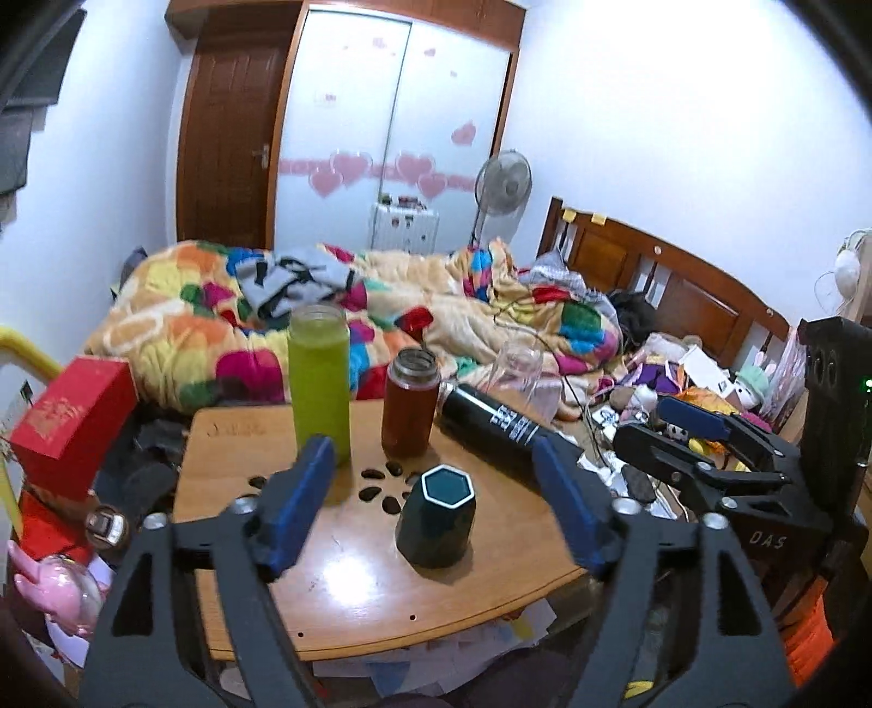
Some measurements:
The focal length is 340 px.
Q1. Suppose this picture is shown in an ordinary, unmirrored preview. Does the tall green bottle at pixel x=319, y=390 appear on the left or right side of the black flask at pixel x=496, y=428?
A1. left

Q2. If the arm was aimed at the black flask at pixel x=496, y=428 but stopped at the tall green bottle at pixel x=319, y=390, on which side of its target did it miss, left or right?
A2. left

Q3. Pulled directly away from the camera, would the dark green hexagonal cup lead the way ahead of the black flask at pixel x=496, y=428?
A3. no

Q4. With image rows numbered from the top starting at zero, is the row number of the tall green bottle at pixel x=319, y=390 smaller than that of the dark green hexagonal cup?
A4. yes

